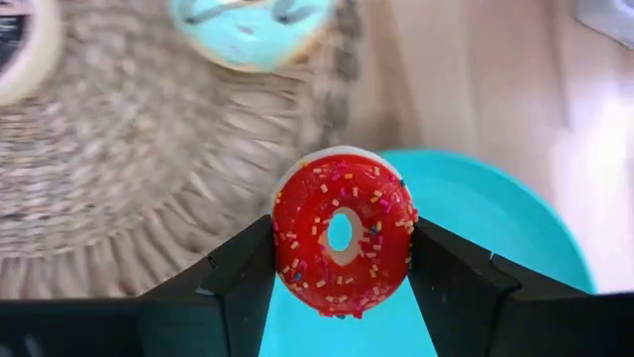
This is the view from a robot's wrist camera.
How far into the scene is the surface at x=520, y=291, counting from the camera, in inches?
2.4 in.
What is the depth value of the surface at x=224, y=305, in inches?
The depth is 2.2 in.
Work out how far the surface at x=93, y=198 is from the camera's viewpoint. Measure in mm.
I'd estimate 180 mm.
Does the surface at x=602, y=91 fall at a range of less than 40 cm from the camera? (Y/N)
Y.
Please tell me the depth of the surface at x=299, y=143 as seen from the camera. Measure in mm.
It's 182 mm away.
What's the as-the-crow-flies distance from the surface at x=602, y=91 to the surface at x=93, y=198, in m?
It's about 0.304 m.
